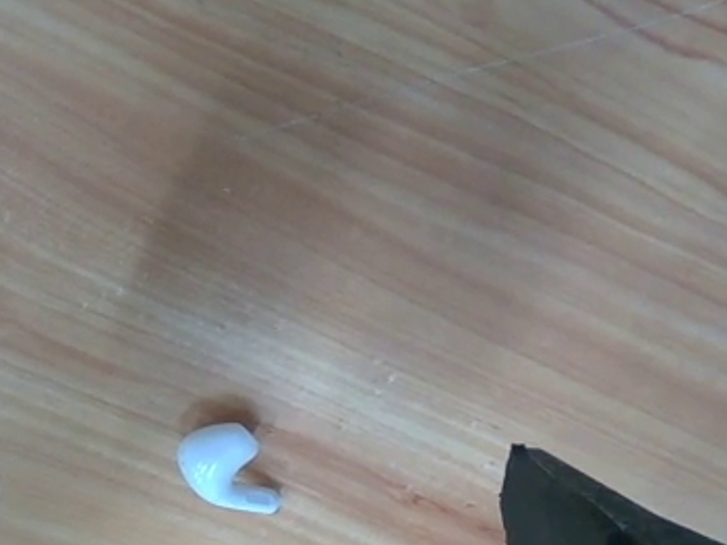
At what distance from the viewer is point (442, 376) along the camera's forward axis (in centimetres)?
20.8

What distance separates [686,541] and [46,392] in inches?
5.60

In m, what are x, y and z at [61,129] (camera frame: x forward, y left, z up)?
(0.170, 0.059, 0.028)

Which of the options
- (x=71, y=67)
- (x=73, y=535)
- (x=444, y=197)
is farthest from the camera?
(x=73, y=535)

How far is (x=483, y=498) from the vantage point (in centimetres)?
22.5

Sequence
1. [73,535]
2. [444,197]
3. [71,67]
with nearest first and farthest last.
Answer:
1. [71,67]
2. [444,197]
3. [73,535]

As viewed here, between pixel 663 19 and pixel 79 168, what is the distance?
0.117 meters

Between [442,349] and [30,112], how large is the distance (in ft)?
0.333

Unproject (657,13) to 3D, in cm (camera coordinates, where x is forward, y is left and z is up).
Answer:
(18.1, -5.6, 4.9)

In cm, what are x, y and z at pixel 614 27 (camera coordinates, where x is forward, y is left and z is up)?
(18.0, -4.8, 4.6)

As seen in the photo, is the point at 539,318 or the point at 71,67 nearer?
the point at 71,67

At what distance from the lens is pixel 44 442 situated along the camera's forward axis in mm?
198

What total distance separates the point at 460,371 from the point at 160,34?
3.91 inches

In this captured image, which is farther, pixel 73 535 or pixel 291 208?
pixel 73 535

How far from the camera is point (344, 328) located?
198 millimetres

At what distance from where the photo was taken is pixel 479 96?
0.182 meters

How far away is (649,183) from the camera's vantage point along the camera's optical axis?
0.196 m

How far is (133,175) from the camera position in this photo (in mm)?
176

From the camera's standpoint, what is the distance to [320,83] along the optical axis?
175 millimetres

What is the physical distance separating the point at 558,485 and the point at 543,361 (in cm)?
9.4

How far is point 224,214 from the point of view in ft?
0.600

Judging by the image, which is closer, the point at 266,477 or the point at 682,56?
the point at 682,56

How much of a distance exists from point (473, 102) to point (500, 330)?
5.3 cm
